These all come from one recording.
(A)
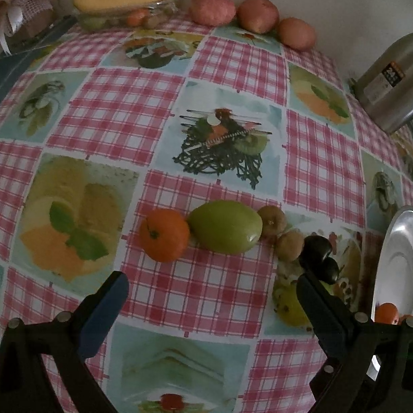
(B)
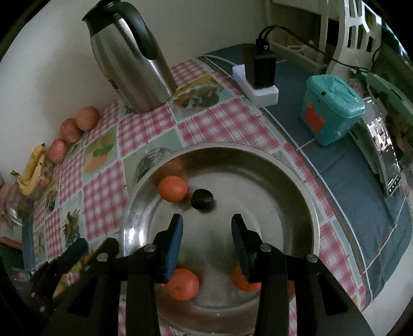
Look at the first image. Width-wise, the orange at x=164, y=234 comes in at four centimetres.
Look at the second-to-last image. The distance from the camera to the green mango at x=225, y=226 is thirteen centimetres.
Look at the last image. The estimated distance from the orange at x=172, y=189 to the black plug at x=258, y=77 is twenty centimetres.
